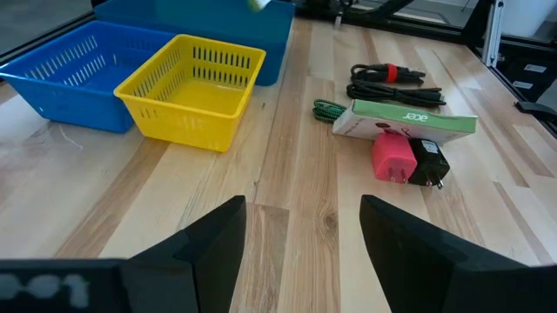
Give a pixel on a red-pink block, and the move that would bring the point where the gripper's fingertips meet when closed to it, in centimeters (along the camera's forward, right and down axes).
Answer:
(392, 158), offset (16.0, 9.7, -2.0)

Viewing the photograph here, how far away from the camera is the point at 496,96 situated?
19.00 inches

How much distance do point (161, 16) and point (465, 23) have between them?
0.713 metres

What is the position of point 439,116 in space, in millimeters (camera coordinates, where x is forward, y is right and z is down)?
(262, 148, -40)

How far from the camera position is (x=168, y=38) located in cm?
35.1

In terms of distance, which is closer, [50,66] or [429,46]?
[50,66]

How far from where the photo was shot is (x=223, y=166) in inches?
10.88

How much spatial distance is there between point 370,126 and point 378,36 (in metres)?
0.436

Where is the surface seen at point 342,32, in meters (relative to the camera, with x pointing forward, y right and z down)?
(0.614, 0.136, -0.277)

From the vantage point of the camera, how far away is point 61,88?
24.5 cm

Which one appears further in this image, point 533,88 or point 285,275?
point 533,88

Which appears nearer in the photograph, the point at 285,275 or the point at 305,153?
the point at 285,275

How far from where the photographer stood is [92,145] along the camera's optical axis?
27.3 centimetres

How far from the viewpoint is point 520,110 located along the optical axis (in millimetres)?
449

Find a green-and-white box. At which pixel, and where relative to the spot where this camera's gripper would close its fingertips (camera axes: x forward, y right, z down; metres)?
[405, 120], offset (0.148, 0.104, -0.055)

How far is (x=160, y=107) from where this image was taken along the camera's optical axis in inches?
9.52

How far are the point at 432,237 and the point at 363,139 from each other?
0.919 feet

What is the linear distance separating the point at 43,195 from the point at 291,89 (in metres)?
0.302

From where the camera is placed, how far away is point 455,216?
0.269 meters
